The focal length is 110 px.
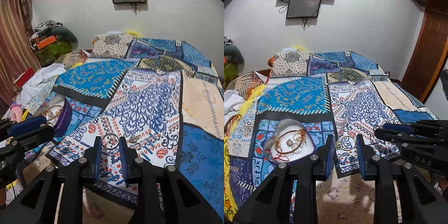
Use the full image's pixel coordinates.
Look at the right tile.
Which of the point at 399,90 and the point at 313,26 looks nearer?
the point at 399,90

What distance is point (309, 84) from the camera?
384 mm

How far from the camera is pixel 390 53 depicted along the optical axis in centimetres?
150.3

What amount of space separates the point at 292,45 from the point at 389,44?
154.2cm

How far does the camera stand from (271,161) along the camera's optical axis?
141mm

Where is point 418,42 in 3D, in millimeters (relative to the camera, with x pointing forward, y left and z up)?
(1233, -1557, 1361)

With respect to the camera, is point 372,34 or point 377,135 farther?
point 372,34

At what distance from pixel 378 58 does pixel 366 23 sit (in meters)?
0.677

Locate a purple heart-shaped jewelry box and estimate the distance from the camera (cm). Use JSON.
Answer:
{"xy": [290, 143], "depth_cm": 17.6}

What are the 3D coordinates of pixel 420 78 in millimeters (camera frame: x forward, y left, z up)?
(1400, -1511, 619)

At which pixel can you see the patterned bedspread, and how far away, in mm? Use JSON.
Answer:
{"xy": [362, 107], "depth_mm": 244}

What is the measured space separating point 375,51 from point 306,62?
1.390 metres

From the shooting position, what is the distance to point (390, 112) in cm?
24.5

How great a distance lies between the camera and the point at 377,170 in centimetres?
6.4

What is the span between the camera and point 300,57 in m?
0.553

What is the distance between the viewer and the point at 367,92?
29.1 centimetres

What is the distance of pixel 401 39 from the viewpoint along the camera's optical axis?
1.301m

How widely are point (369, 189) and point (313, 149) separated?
0.350ft

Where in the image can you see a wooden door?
(431, 48)

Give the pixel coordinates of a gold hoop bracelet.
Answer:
(345, 144)
